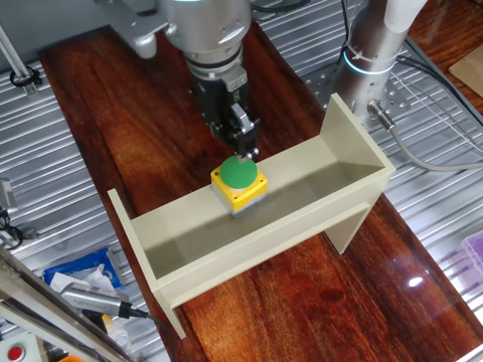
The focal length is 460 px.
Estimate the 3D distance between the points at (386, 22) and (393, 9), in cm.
4.6
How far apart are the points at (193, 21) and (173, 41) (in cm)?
4.6
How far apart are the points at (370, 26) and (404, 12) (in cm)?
7.9
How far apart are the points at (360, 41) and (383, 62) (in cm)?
7.8
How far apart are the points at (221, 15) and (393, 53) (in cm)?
69.2
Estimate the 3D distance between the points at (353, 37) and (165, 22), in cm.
66.4
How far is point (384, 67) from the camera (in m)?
1.07
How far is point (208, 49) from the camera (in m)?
0.48
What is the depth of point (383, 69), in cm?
107.2
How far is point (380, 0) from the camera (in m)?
0.90
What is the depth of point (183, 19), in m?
0.45
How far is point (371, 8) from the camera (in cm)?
94.3
